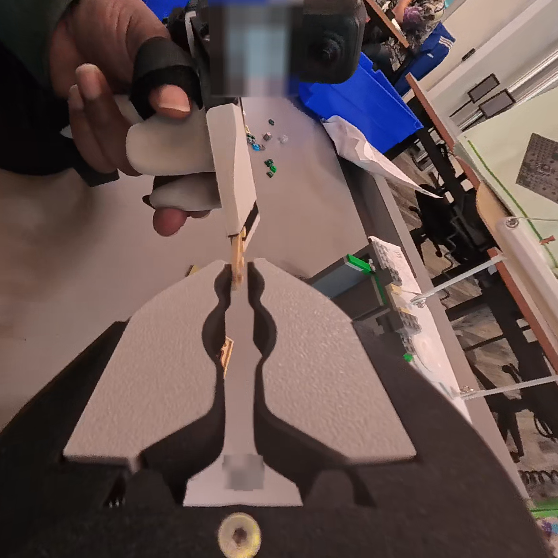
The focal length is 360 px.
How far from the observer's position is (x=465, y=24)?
5012 millimetres

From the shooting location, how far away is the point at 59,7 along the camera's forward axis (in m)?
0.189

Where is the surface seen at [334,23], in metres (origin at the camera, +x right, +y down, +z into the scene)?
(0.029, -0.146, 0.212)

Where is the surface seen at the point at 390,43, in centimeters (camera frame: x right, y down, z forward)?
(100.6, -221.2, 356.0)

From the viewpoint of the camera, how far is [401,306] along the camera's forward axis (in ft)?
1.113

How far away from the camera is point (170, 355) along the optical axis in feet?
0.268

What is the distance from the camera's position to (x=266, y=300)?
0.105 meters

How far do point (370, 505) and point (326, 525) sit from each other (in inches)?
0.48

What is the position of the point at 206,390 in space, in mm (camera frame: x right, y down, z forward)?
(-16, 24, 74)

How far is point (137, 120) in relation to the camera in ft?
0.630

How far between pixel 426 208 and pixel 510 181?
83.83 inches

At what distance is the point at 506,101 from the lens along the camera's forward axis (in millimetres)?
4520

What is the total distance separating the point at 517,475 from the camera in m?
0.549

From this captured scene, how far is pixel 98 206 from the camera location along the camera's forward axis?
25.3cm
